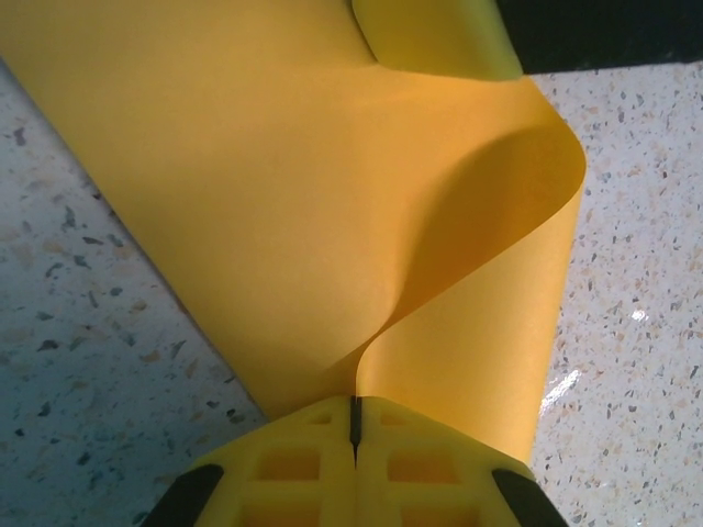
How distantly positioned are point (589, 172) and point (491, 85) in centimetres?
4.3

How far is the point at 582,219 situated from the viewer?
12.1 cm

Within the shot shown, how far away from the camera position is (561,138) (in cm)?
11.1

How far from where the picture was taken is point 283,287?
0.283ft

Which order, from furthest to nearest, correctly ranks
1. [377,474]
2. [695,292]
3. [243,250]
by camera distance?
1. [695,292]
2. [243,250]
3. [377,474]

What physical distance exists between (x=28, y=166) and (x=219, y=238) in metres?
0.032

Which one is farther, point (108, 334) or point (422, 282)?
point (422, 282)

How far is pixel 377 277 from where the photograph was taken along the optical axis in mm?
95

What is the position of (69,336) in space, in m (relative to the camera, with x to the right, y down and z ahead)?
(-0.048, 0.013, 0.073)

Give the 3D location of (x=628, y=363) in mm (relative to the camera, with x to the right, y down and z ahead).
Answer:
(89, 32, 136)

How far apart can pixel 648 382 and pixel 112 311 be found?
15.8 cm

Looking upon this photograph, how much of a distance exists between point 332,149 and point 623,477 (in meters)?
0.142

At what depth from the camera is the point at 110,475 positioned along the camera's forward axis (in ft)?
0.253

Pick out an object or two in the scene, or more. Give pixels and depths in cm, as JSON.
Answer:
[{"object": "sheet", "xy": [275, 187], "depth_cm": 8.4}, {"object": "worktop", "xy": [77, 329], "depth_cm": 7.3}]

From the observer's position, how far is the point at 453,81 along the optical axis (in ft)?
0.317

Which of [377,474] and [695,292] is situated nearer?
[377,474]

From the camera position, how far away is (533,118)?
107mm

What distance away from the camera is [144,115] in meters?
0.073
